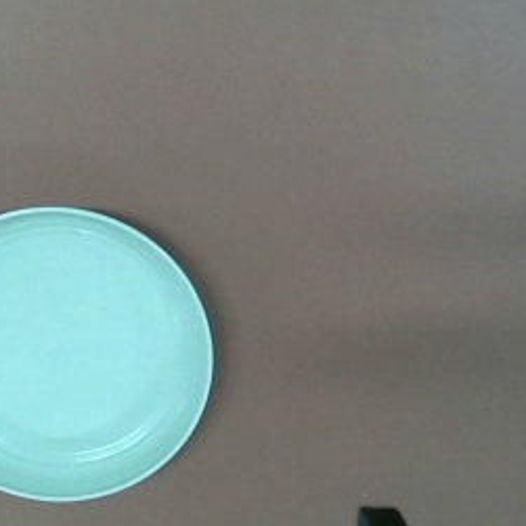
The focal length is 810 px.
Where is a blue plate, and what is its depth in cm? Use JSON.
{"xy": [55, 336], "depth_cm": 53.2}
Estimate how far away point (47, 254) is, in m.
0.518
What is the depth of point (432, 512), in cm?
56.5
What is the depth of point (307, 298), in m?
0.530
